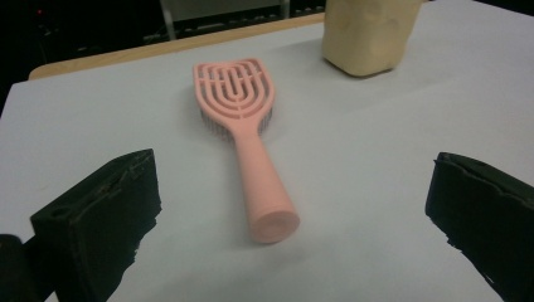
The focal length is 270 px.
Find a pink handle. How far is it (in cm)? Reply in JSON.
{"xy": [273, 217], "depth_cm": 15.7}
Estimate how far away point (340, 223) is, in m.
0.188
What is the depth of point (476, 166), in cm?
7.4
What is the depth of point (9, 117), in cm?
28.0
